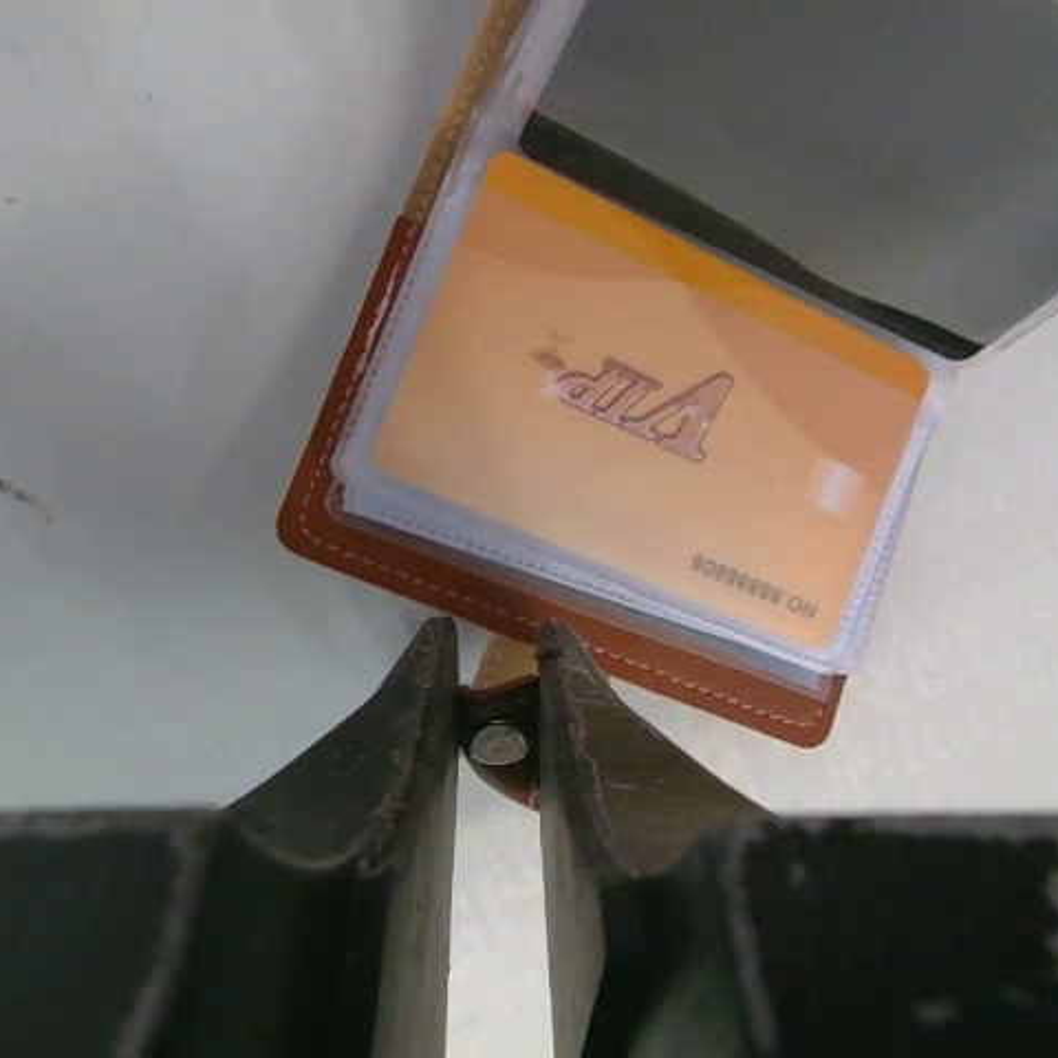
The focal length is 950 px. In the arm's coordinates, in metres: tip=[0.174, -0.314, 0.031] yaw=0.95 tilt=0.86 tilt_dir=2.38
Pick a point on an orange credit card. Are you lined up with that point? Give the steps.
Orange credit card: pixel (651, 415)
Spot straight below the gripper: (492, 638)
Gap right in the picture ≈ 0.025 m
Gap up in the picture ≈ 0.036 m
Picture right, in the arm's axes = (cos(yaw), sin(yaw)) = (cos(0.95), sin(0.95)) = (0.582, 0.813)
Picture up, in the arm's axes = (-sin(yaw), cos(yaw)) = (-0.813, 0.582)
Move = gap right × picture right + gap up × picture up = 0.025 × (0.582, 0.813) + 0.036 × (-0.813, 0.582) = (-0.015, 0.041) m
New position = tip + move = (0.174, -0.314) + (-0.015, 0.041) = (0.159, -0.273) m
Distance to move = √((-0.015)² + 0.041²) = 0.044 m
Lined up (within 0.02 m)? 0.044 ≥ 0.02, so no
